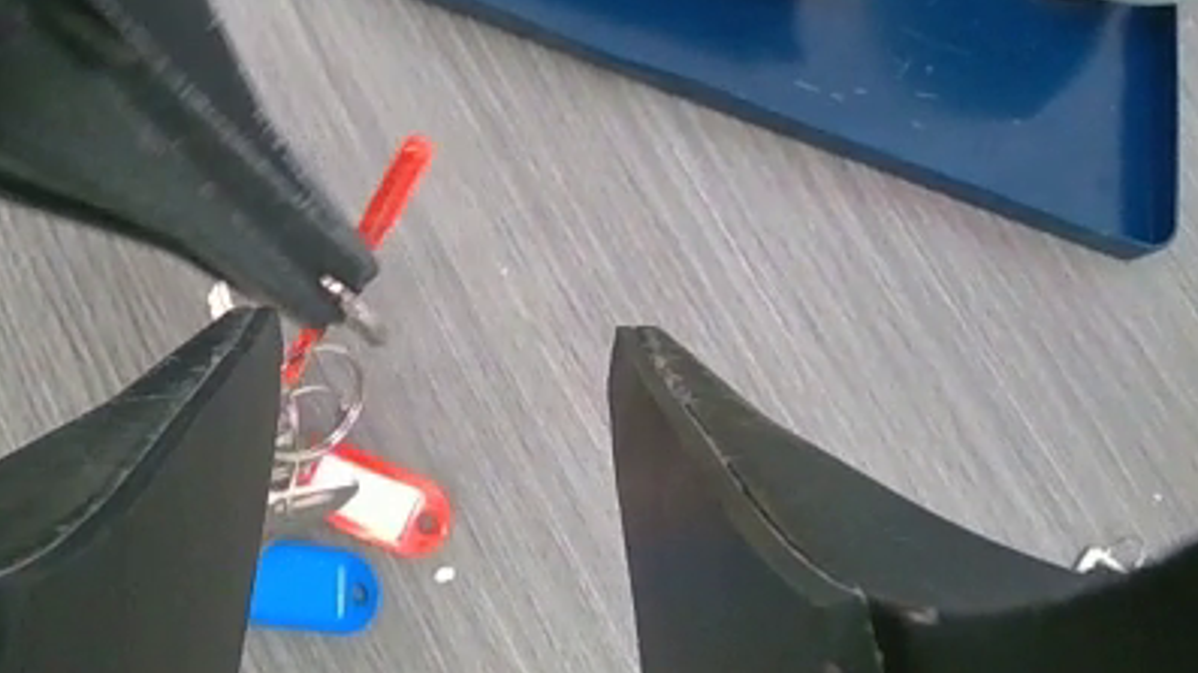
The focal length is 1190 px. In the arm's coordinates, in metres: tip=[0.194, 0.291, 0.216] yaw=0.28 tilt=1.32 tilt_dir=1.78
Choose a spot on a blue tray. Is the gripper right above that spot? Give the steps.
Blue tray: at (1021, 101)
Spot straight below the gripper: (265, 566)
Offset right in the image ≈ 0.279 m
Offset up in the image ≈ 0.185 m
Image right, in the arm's axes = (cos(yaw), sin(yaw)) = (cos(0.28), sin(0.28)) = (0.961, 0.276)
Image up, in the arm's axes = (-sin(yaw), cos(yaw)) = (-0.276, 0.961)
Move = offset right × image right + offset up × image up = 0.279 × (0.961, 0.276) + 0.185 × (-0.276, 0.961) = (0.217, 0.255) m
Target = tip + move = (0.194, 0.291) + (0.217, 0.255) = (0.411, 0.546) m
Distance to move = √(0.217² + 0.255²) = 0.335 m
Lined up (within 0.02 m)? 0.335 ≥ 0.02, so no
